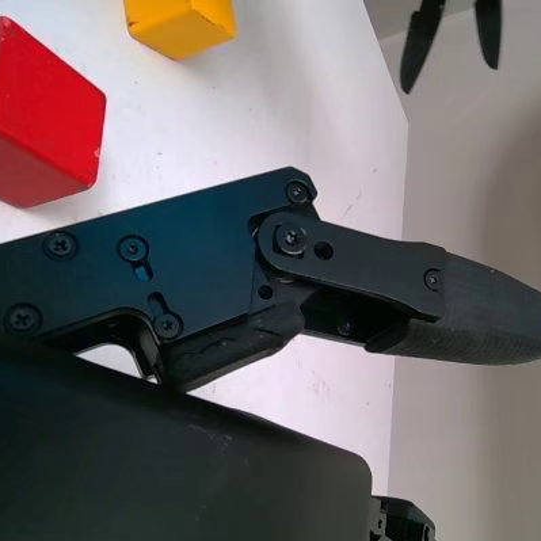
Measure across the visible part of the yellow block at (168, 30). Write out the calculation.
Actual size ≈ 6.4 cm
Edges: (129, 30), (235, 30)
Size in the image = 235 − 129 = 106 px
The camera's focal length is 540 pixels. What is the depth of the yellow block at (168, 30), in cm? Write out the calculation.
Distance from the camera = focal length × actual size ÷ size in the image = 540 × 6.4 ÷ 106 = 32.6 cm
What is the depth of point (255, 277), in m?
0.085
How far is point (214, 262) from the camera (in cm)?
8.3
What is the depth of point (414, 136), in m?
1.104
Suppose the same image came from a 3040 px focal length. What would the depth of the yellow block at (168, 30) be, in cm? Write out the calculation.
Distance from the camera = focal length × actual size ÷ size in the image = 3040 × 6.4 ÷ 106 = 183.5 cm
